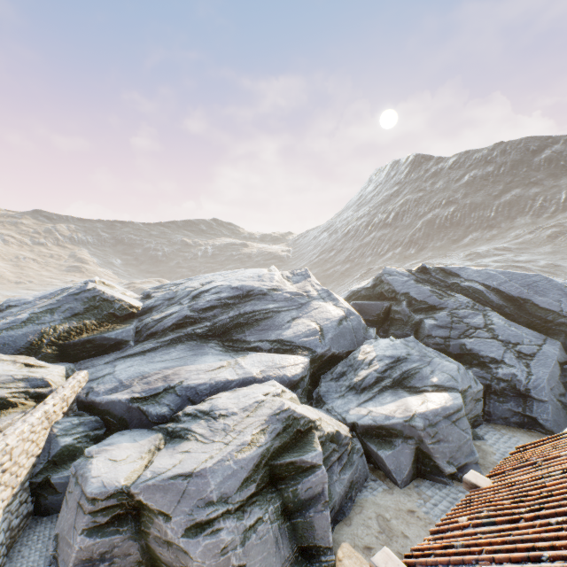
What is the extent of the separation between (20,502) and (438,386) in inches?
582

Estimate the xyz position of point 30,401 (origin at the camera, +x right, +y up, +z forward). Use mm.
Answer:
(-9263, -4332, 10383)

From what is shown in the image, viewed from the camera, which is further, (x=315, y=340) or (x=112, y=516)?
(x=315, y=340)

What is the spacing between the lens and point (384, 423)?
10.4 metres

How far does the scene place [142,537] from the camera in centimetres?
668

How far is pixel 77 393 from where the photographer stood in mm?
11734

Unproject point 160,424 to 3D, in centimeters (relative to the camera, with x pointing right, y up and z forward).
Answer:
(-441, -507, 1018)

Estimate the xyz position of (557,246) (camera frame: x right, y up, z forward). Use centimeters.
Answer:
(4963, 665, 5131)

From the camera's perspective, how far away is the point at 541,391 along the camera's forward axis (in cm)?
1278

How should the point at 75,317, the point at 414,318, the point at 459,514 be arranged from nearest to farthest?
the point at 459,514 → the point at 75,317 → the point at 414,318

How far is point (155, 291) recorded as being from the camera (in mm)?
22531

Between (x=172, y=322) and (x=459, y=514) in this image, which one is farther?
(x=172, y=322)

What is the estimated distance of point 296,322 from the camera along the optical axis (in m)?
16.2

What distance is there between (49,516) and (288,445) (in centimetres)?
788

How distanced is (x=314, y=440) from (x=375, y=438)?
3648 mm

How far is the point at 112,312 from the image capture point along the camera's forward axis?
17391mm

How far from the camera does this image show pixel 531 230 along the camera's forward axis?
2378 inches

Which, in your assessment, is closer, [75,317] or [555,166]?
[75,317]

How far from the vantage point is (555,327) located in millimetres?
15945

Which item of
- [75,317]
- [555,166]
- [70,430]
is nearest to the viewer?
[70,430]

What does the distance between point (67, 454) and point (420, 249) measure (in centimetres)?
8231

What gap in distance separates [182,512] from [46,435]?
6739mm

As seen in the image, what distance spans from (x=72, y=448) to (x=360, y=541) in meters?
9.81
